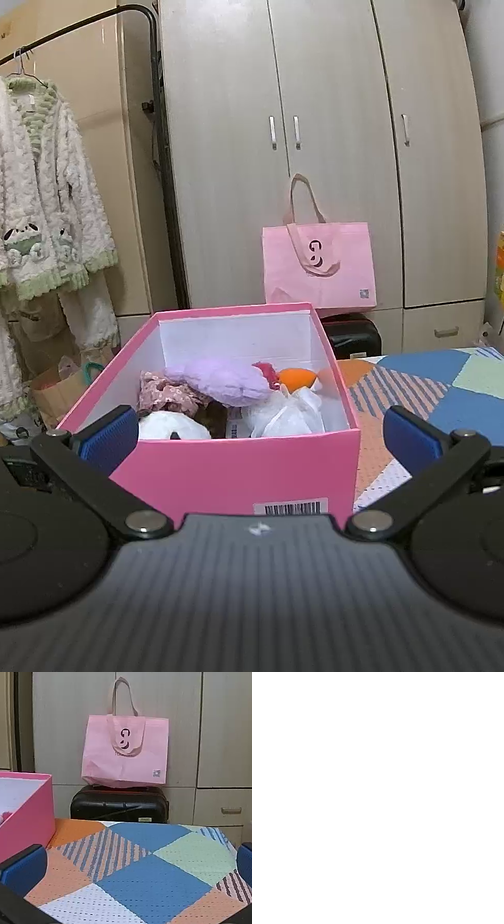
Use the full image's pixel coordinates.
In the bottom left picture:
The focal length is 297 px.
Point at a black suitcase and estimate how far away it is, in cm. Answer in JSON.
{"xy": [120, 803], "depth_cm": 104.8}
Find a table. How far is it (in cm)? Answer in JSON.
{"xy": [154, 873], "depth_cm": 42.1}
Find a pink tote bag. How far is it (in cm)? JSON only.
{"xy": [127, 752], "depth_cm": 108.9}
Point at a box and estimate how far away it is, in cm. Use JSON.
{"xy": [15, 817], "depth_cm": 34.2}
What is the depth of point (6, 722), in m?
1.272
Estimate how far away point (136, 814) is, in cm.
104.4
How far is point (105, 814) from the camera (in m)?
1.047
